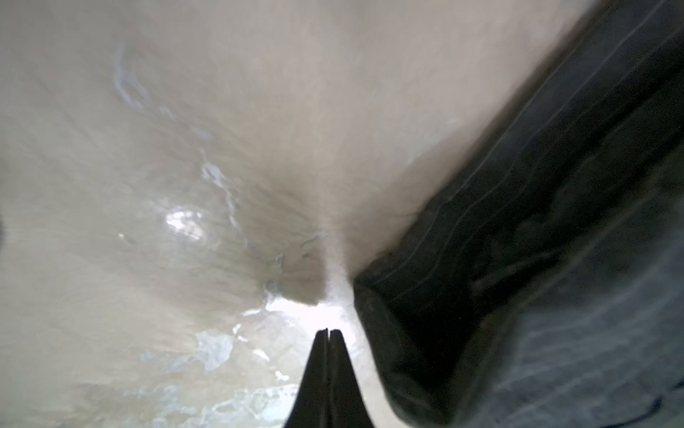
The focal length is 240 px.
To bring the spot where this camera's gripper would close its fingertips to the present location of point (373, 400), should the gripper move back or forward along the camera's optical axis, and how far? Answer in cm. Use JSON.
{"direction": "forward", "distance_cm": 3.9}

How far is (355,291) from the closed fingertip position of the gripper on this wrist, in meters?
0.024

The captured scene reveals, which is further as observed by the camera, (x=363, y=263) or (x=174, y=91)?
(x=363, y=263)

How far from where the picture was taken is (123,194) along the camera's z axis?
8.1cm

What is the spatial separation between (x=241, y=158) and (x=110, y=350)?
0.091 m

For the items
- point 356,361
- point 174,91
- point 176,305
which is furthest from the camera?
point 356,361

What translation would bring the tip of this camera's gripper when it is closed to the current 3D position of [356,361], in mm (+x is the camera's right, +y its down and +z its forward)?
(15, 23, 28)

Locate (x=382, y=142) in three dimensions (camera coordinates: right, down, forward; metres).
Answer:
(0.021, -0.023, 0.092)

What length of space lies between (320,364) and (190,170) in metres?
0.073

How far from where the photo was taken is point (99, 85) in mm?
71

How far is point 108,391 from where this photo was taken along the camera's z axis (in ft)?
0.329

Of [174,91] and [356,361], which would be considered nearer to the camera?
[174,91]

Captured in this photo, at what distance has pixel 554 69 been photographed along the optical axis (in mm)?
94

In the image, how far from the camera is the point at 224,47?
0.245ft

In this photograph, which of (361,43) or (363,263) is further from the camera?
(363,263)

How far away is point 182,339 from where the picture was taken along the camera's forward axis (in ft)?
0.328

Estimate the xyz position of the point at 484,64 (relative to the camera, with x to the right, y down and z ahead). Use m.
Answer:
(0.059, -0.051, 0.090)

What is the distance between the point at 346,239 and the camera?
3.99 inches

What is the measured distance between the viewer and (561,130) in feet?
0.320

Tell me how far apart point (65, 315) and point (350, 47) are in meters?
0.138

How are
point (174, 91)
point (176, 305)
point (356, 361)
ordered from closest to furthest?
point (174, 91) → point (176, 305) → point (356, 361)

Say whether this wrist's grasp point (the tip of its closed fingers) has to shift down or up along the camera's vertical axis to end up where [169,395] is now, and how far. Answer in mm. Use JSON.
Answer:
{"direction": "down", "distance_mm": 28}

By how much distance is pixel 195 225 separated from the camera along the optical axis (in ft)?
0.289

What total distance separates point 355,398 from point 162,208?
8.3 cm

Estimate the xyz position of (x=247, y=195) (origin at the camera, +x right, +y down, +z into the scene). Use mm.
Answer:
(-30, -4, 89)
